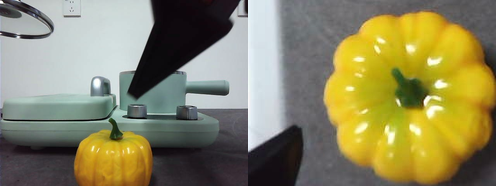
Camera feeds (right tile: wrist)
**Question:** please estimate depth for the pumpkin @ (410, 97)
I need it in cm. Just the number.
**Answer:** 16.7

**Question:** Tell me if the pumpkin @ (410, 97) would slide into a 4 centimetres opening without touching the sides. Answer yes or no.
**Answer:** no

